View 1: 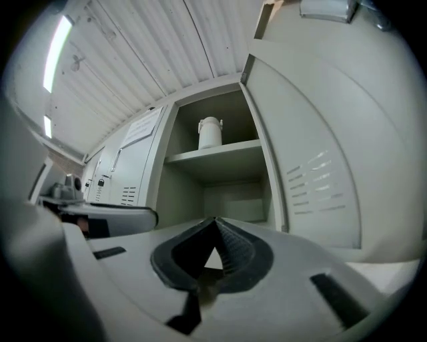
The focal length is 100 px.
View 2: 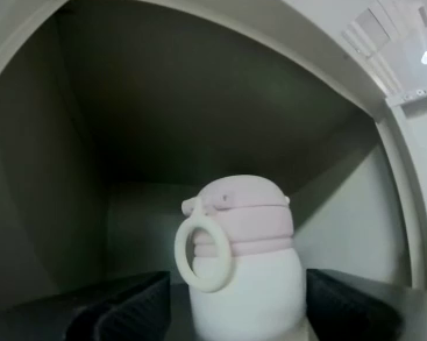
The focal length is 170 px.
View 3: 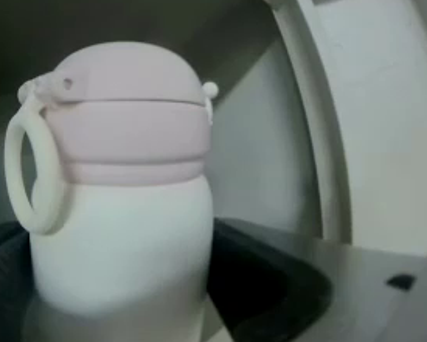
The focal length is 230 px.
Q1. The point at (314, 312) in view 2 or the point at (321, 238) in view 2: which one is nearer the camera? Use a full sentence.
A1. Between the point at (314, 312) in view 2 and the point at (321, 238) in view 2, the one more in the foreground is the point at (314, 312) in view 2.

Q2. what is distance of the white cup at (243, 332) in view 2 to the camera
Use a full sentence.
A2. Looking through the camera, the white cup at (243, 332) in view 2 is about 5.1cm away.

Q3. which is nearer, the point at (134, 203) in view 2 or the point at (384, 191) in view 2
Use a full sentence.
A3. Between the point at (134, 203) in view 2 and the point at (384, 191) in view 2, the one closer to the camera is the point at (384, 191) in view 2.

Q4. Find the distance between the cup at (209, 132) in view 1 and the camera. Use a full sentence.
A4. The camera's distance to the cup at (209, 132) in view 1 comes out to 27.8cm.

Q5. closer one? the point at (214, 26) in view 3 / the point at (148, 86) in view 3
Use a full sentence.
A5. Weighing the point at (214, 26) in view 3 against the point at (148, 86) in view 3 for camera distance, the nearer is the point at (148, 86) in view 3.

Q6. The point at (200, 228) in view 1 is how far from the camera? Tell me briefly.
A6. The depth of the point at (200, 228) in view 1 is 8.2cm.

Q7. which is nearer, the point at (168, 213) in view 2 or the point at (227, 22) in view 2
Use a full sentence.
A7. Between the point at (168, 213) in view 2 and the point at (227, 22) in view 2, the one that comes first in depth is the point at (227, 22) in view 2.

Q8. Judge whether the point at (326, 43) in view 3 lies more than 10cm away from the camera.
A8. Yes

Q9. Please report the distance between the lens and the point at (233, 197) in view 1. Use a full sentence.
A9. The point at (233, 197) in view 1 has a depth from the camera of 52.6cm.

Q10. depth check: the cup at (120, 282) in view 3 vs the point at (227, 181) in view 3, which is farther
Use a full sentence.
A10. Of the cup at (120, 282) in view 3 and the point at (227, 181) in view 3, the more distant from the viewpoint is the point at (227, 181) in view 3.

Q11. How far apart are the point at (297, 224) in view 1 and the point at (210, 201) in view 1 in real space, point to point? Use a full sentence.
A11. From the point at (297, 224) in view 1 to the point at (210, 201) in view 1 it is 48.8cm.

